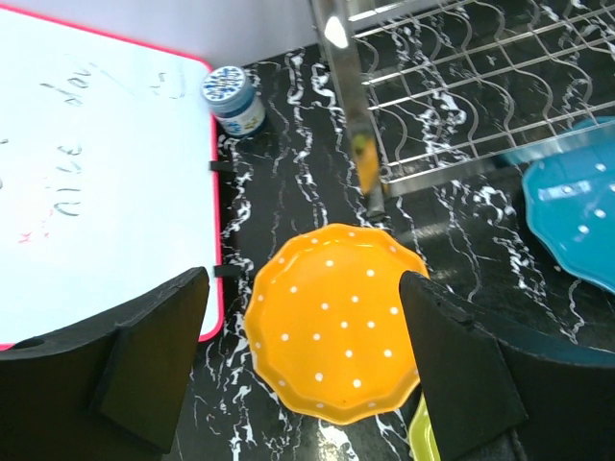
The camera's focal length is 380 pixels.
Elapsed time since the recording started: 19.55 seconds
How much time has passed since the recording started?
19.55 seconds have passed since the recording started.
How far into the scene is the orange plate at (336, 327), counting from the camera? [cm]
37.8
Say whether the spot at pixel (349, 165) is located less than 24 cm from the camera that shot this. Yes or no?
No
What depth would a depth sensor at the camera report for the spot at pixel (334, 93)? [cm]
51.6
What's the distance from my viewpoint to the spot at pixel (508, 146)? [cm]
42.1
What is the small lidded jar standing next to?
The jar is next to the corner of the whiteboard.
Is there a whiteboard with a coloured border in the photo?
Yes, there is a whiteboard with a coloured border.
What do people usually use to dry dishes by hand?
A dish towel.
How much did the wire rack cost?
Can't tell from the photo.
